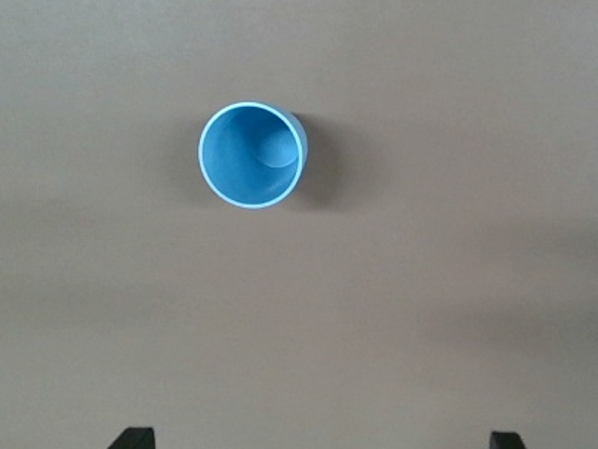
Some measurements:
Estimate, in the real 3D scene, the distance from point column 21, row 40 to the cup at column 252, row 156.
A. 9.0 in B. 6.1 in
A. 9.0 in
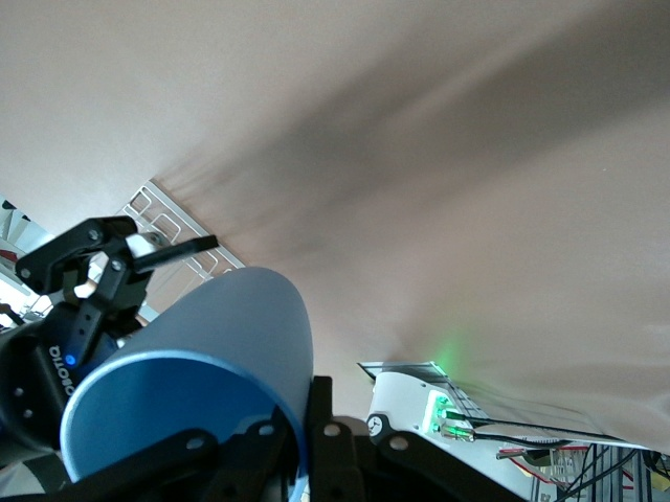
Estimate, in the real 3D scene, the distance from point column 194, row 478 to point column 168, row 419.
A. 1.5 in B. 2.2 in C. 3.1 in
C. 3.1 in
